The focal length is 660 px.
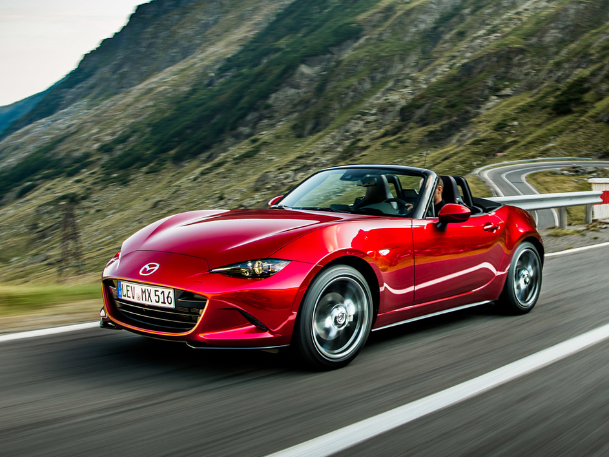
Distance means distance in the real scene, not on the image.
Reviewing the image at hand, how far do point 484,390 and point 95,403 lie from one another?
6.91 feet

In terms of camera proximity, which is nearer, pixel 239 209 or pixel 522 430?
pixel 522 430

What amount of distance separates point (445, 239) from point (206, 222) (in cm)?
179

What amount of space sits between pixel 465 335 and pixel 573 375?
113 centimetres

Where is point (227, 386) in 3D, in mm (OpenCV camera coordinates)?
(-432, 886, 3721)

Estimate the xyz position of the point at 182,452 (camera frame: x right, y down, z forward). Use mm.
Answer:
(-516, 947, 2797)

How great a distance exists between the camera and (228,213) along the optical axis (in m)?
4.93

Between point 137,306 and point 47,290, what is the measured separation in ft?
10.8

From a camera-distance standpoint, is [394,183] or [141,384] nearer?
[141,384]

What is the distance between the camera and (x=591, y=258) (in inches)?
361

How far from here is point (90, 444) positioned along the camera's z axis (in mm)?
2862

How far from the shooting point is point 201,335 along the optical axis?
3721mm

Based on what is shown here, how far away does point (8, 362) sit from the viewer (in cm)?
418

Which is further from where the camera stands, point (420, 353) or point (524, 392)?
point (420, 353)

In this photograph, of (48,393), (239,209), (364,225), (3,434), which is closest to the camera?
(3,434)

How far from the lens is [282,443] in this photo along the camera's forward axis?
2.94 metres

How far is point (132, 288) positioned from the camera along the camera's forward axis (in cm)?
398

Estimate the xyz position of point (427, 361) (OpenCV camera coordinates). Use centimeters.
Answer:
(80, 86, 433)

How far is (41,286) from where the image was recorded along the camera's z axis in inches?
288

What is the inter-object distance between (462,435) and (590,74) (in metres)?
85.7

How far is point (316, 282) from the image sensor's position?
3966 millimetres

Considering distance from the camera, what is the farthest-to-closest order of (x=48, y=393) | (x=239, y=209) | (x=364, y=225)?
1. (x=239, y=209)
2. (x=364, y=225)
3. (x=48, y=393)

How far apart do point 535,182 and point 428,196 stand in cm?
3652
